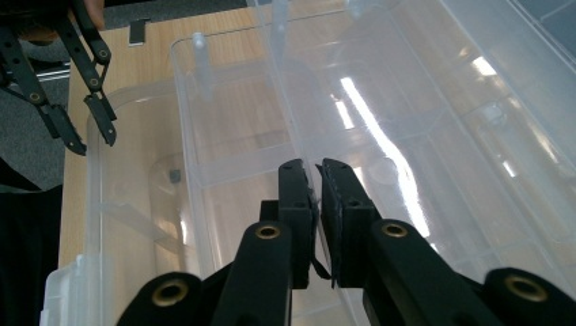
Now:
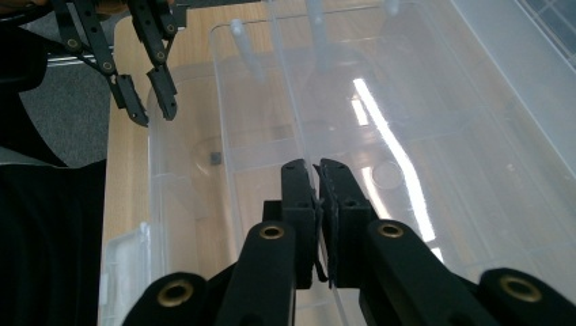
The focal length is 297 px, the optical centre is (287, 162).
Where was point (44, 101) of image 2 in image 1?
[22, 120]
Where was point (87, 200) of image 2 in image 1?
[49, 226]
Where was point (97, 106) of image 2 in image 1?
hidden
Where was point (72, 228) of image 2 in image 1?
[30, 258]
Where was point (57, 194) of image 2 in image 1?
[14, 224]
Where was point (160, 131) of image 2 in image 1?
[103, 157]
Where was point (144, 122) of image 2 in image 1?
[81, 151]
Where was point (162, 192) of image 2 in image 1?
[102, 221]
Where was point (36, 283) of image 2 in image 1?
out of view
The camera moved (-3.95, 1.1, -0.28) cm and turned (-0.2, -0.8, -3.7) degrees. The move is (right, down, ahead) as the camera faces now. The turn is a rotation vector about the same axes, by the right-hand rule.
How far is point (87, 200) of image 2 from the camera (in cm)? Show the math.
In image 1: (49, 226)
Lens distortion: small
Corrected for the turn = (49, 226) rotated by (0.2, 0.8, 3.7) degrees = (52, 209)
Shift in x = 52 - 87 = -35 px
Pixels from centre = 52 - 287 = -235 px
Depth = (focal length * move right - pixels from centre * move ahead) / shift = (297 * (-3.95) - (-235) * (-0.28)) / (-35) = (-1173.15 - 65.8) / (-35) = -1238.95 / (-35) = 35.4 cm
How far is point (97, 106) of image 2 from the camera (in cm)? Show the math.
In image 1: hidden, so can't triangulate
Depth ~ 111.4 cm
